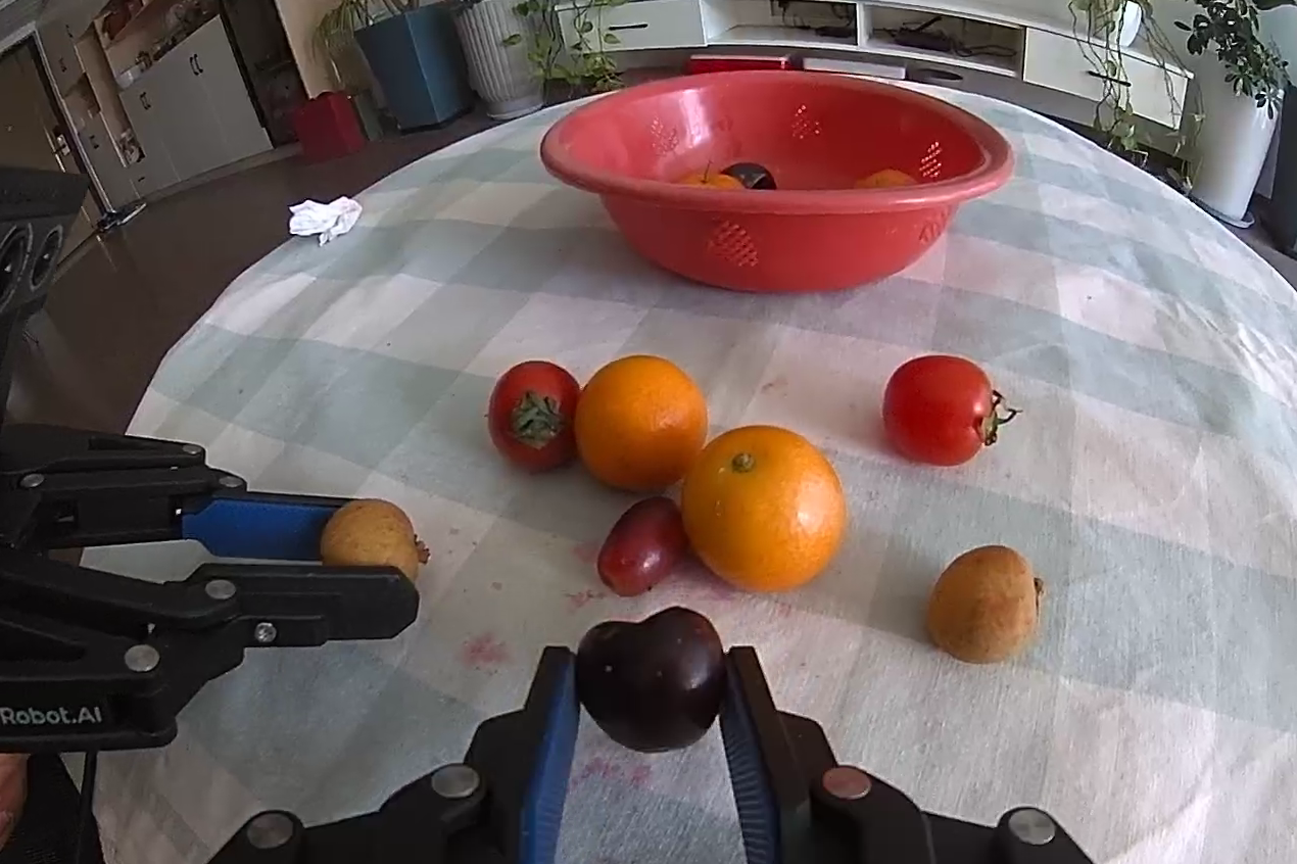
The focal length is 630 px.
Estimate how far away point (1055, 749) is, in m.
0.114
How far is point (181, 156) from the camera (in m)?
2.719
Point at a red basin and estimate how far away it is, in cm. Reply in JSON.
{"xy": [775, 238], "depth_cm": 18.6}
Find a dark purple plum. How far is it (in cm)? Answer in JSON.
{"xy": [653, 667], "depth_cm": 11.0}
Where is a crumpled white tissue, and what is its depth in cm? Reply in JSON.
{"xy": [326, 218], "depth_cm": 33.0}
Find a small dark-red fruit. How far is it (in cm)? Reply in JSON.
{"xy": [639, 546], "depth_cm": 15.0}
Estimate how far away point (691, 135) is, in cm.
28.8
